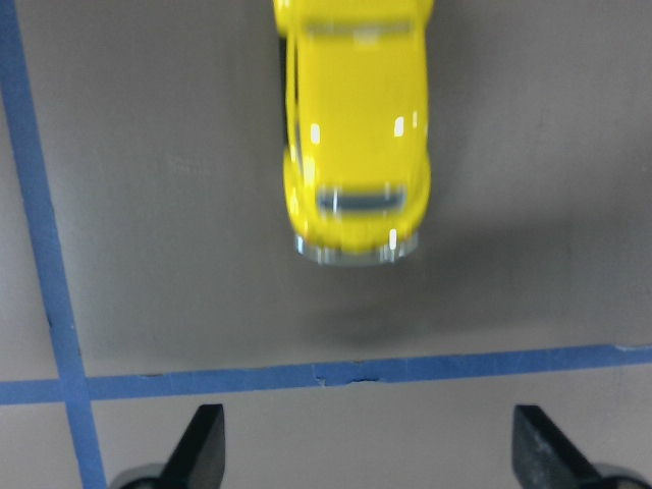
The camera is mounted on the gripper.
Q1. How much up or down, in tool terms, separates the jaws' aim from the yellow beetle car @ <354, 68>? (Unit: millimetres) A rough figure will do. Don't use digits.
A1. Up by one hundred seven millimetres

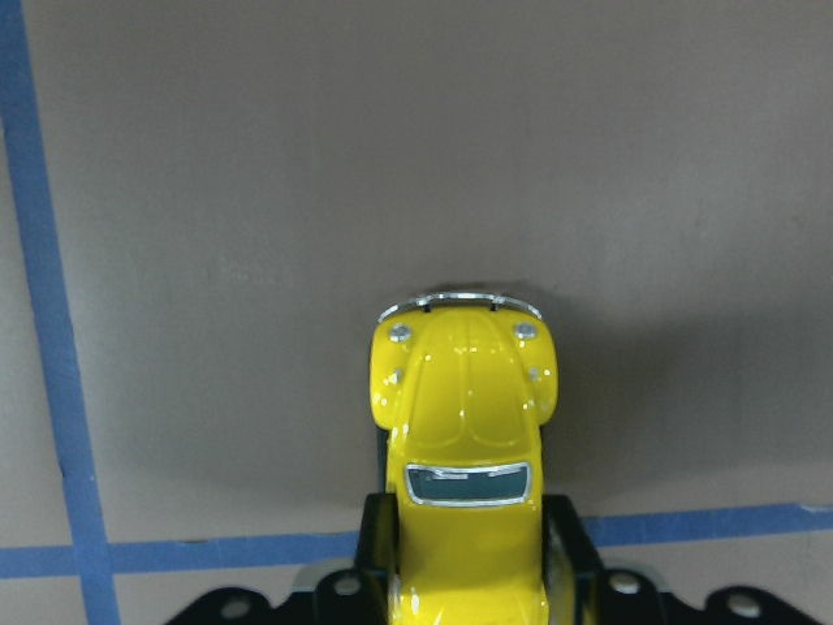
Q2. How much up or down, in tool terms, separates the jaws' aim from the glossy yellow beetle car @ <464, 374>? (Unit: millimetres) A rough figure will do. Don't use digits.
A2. Up by forty-five millimetres

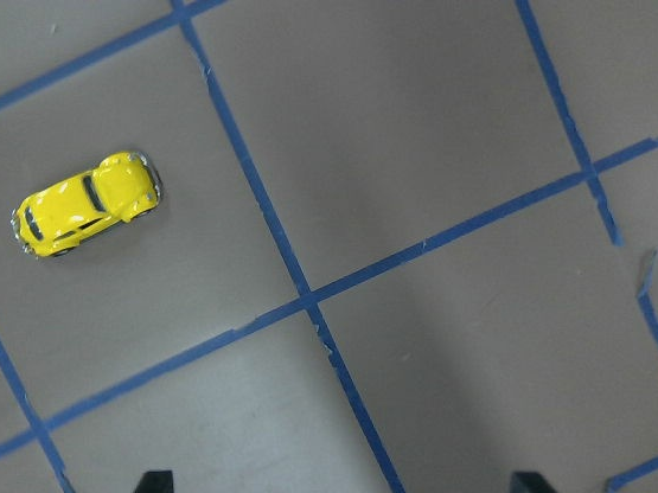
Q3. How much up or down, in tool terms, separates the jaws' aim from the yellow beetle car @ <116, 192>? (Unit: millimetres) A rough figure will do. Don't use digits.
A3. Up by ninety-eight millimetres

